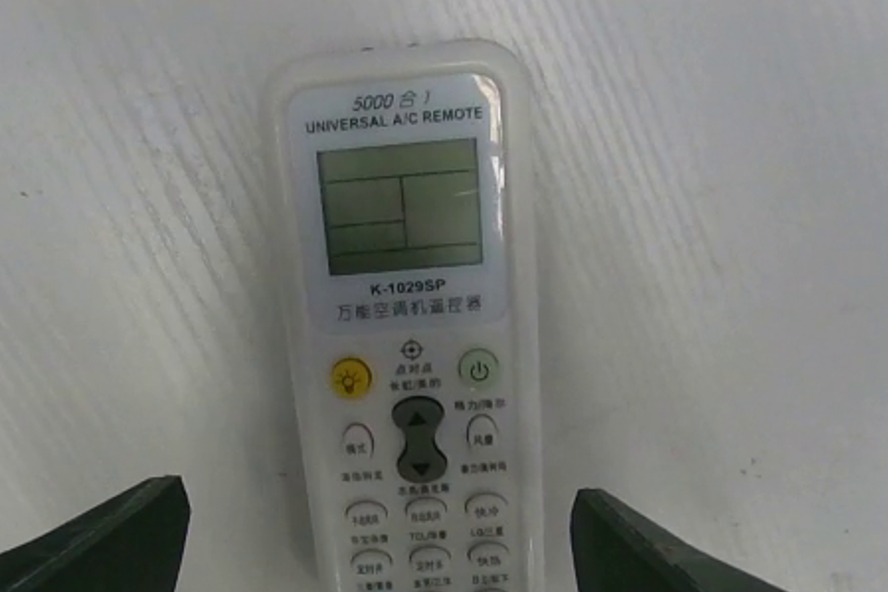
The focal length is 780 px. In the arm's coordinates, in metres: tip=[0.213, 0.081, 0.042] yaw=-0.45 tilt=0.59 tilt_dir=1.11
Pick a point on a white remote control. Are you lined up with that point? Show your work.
White remote control: pixel (398, 149)
Going straight down, the gripper lands at: (377, 478)
Gap right in the image ≈ 0.005 m
Gap up in the image ≈ 0.063 m
Image right, in the arm's axes = (cos(yaw), sin(yaw)) = (cos(-0.45), sin(-0.45)) = (0.900, -0.435)
Image up, in the arm's axes = (-sin(yaw), cos(yaw)) = (0.435, 0.900)
Move = gap right × image right + gap up × image up = 0.005 × (0.900, -0.435) + 0.063 × (0.435, 0.900) = (0.032, 0.055) m
New position = tip + move = (0.213, 0.081) + (0.032, 0.055) = (0.245, 0.136) m
Length of the move = √(0.032² + 0.055²) = 0.064 m
Lined up (within 0.02 m)? 0.064 ≥ 0.02, so no
